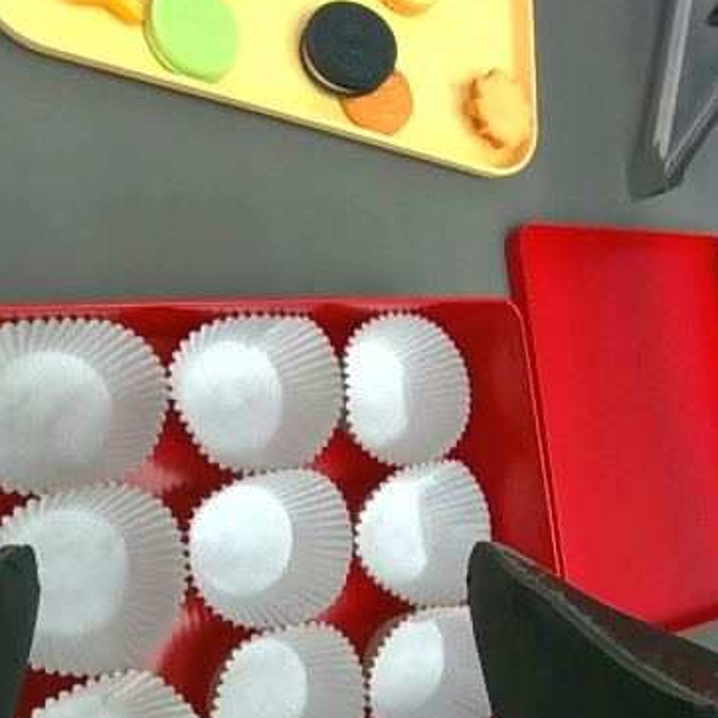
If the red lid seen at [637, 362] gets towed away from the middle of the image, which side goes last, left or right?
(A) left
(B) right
A
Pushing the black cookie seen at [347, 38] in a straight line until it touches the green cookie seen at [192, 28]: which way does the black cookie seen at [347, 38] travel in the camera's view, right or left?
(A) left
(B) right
A
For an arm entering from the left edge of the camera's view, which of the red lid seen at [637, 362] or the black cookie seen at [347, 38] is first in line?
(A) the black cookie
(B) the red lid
A
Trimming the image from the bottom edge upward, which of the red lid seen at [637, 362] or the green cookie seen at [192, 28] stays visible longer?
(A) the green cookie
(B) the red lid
A
